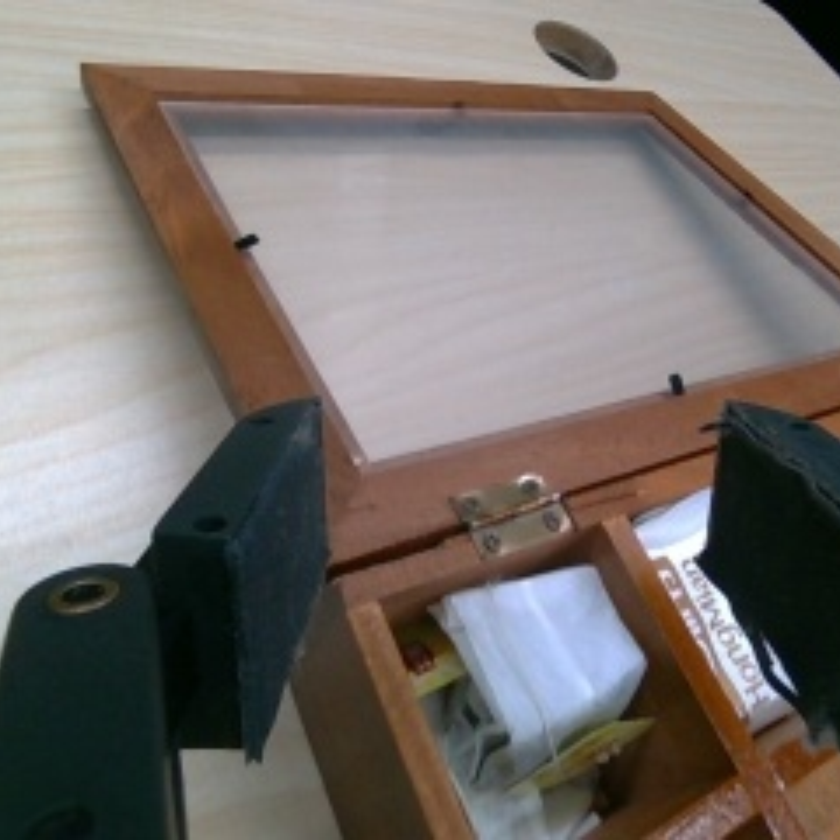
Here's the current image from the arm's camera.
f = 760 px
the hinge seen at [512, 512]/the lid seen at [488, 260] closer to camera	The hinge
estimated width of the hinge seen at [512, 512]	1.5 centimeters
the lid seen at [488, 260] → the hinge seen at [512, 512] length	14.3 centimeters
